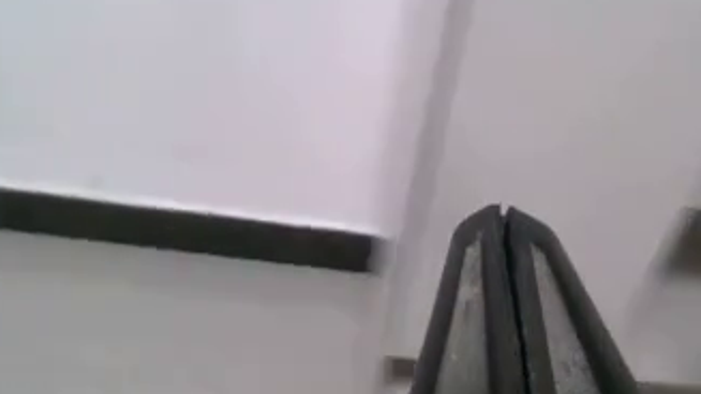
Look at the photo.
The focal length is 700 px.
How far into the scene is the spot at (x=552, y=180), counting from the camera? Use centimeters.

Along the camera's viewing axis, the spot at (x=552, y=180) is 65.8 cm out.

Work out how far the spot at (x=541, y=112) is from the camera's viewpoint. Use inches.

The spot at (x=541, y=112) has a depth from the camera of 24.1 in.

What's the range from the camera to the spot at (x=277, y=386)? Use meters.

In camera coordinates, the spot at (x=277, y=386) has a depth of 0.947 m.

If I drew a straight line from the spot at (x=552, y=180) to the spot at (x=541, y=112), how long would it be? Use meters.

In the real scene, the spot at (x=552, y=180) and the spot at (x=541, y=112) are separated by 0.078 m, point to point.

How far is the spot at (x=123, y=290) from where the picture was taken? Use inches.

From where the picture was taken, the spot at (x=123, y=290) is about 41.1 in away.

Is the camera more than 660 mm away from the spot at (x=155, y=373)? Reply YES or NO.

YES.

